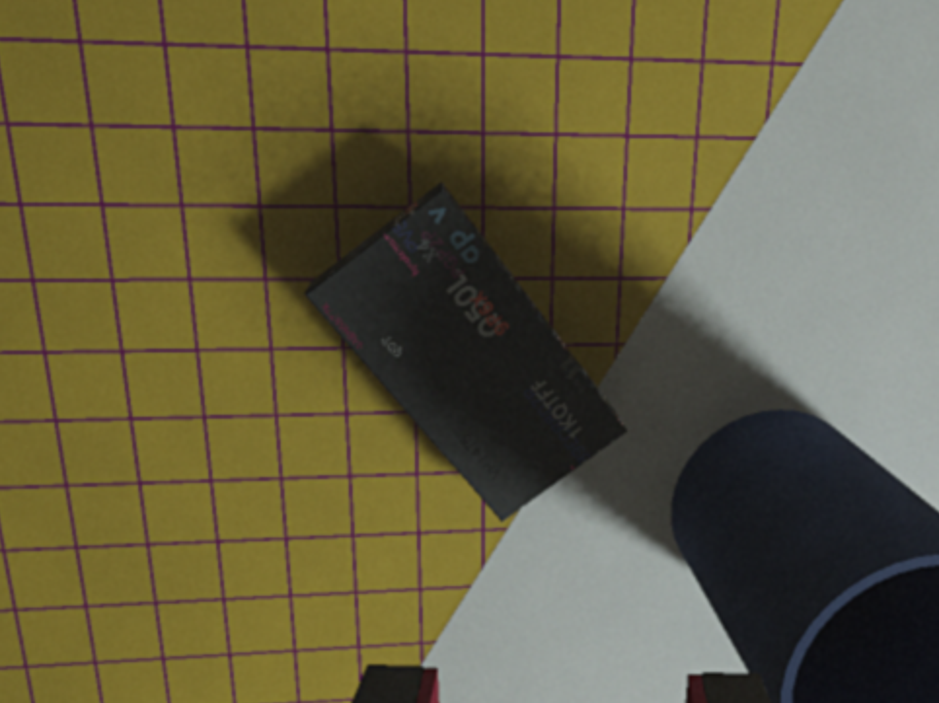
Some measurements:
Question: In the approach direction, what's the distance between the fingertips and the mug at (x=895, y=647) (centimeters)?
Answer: Approximately 13.2 cm.

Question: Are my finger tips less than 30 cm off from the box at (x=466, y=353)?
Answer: yes

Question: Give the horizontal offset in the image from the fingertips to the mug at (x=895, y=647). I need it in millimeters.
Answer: Should be 113 mm right.

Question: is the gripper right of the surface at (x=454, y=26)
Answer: yes

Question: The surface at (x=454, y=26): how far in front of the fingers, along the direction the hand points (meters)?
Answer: Looks like 0.178 m.

